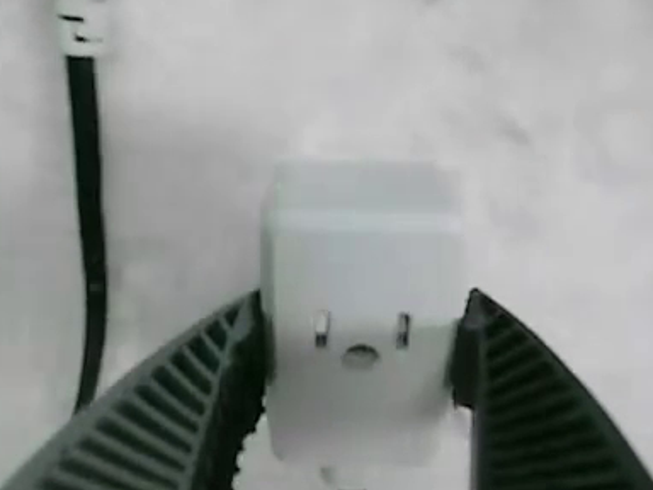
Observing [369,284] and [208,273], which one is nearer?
[369,284]

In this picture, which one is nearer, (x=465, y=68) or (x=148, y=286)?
(x=465, y=68)

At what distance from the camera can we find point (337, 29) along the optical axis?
14.6 centimetres

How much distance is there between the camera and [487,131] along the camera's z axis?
16.1 cm

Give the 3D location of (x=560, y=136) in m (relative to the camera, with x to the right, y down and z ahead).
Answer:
(0.050, -0.023, 0.163)

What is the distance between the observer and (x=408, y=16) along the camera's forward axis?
0.14m

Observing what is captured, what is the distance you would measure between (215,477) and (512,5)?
0.337ft

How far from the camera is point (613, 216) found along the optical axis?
175 mm

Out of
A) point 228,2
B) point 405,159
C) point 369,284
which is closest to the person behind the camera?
point 369,284

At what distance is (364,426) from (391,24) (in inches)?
2.94

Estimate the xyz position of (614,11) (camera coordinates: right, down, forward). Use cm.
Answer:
(5.6, -4.6, 14.8)

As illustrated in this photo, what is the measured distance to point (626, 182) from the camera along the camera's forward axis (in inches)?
6.71

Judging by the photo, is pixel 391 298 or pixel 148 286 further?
pixel 148 286

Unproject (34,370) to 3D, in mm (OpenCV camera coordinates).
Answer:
(-70, 30, 187)

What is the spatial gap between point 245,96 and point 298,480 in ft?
0.37

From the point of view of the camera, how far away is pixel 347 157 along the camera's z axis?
16.1 centimetres

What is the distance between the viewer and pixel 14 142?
0.15 meters

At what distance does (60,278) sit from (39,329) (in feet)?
0.05

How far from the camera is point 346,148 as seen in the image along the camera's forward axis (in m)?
0.16

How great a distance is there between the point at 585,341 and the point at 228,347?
0.380ft

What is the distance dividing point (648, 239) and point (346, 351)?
95 mm

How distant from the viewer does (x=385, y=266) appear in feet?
0.37

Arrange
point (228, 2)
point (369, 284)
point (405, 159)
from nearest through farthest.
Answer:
1. point (369, 284)
2. point (228, 2)
3. point (405, 159)
